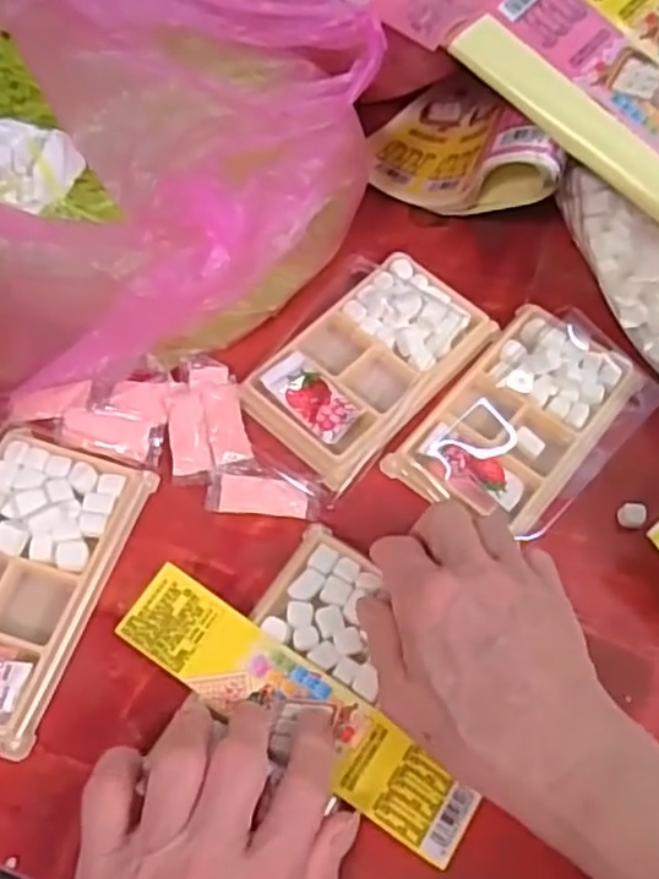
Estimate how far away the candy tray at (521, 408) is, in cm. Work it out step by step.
Edge pixels: (589, 322), (427, 500)
Real size ≈ 12.8 cm
Size in the image = sqrt((589 - 427)^2 + (500 - 322)^2) = 241 px
Focal length ≈ 820 px
Depth = focal length * real size / size in the image = 820 * 12.8 / 241 = 43.6 cm
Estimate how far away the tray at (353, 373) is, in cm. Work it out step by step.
Edge pixels: (444, 283), (285, 446)
Real size ≈ 12.3 cm
Size in the image = sqrt((444 - 285)^2 + (446 - 283)^2) = 228 px
Depth = focal length * real size / size in the image = 820 * 12.3 / 228 = 44.2 cm
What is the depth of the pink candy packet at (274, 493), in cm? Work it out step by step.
Edge pixels: (207, 488), (326, 497)
Real size ≈ 6.0 cm
Size in the image = sqrt((326 - 207)^2 + (497 - 488)^2) = 119 px
Depth = focal length * real size / size in the image = 820 * 6.0 / 119 = 41.3 cm
